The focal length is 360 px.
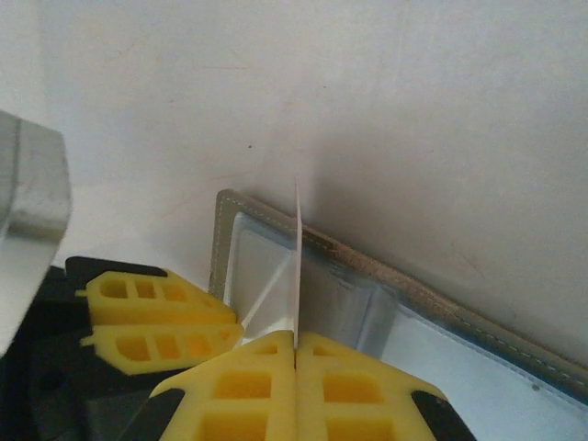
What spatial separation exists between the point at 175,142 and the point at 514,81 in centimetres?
14.6

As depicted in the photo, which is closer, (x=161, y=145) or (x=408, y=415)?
(x=408, y=415)

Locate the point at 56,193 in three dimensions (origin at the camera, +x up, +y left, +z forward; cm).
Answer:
(0.5, 4.3, 6.5)

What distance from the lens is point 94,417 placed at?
0.097 m

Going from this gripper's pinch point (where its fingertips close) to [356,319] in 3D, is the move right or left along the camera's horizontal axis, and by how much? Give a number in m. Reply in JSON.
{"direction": "right", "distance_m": 0.021}

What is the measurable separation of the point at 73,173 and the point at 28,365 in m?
0.197

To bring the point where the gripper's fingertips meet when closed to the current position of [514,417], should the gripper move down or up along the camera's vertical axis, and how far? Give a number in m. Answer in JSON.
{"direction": "down", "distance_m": 0.023}

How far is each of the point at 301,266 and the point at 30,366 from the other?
0.088 m

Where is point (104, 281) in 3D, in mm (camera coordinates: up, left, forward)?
(-23, 70, 133)

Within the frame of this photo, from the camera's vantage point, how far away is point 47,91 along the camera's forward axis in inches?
10.35

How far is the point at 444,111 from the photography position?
103mm

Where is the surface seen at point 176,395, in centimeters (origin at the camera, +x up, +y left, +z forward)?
(-3.0, 2.0, 6.2)

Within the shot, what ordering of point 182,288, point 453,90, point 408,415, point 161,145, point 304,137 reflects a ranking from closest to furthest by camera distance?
point 408,415
point 453,90
point 304,137
point 182,288
point 161,145

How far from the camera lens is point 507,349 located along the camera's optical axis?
0.103m

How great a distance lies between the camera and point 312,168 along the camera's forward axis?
133 mm

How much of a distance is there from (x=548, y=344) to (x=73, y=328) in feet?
0.473

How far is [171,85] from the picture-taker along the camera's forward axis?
0.175 meters

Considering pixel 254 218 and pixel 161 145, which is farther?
pixel 161 145

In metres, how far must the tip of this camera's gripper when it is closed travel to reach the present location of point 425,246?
0.052

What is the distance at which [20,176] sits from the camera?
63mm

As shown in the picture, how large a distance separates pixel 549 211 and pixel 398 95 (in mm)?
53

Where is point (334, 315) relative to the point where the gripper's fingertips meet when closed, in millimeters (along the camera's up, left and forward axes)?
(-1, -14, 38)

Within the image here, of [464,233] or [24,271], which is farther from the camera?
[464,233]

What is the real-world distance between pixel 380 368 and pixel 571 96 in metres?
0.078

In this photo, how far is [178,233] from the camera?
193mm

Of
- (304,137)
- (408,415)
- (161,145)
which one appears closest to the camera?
(408,415)

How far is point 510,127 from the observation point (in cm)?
9.4
